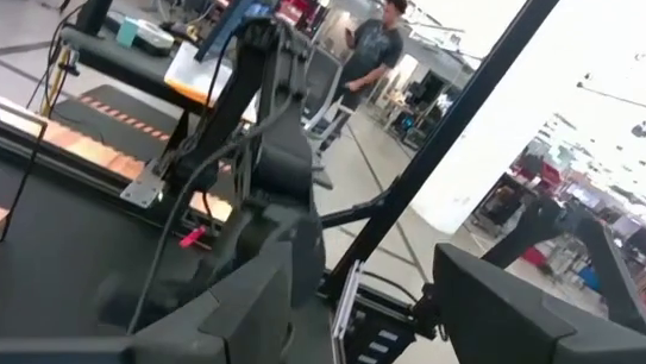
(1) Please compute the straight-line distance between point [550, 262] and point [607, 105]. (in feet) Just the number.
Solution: 6.2
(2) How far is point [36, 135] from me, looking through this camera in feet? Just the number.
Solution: 2.3
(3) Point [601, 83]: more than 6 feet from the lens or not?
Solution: yep
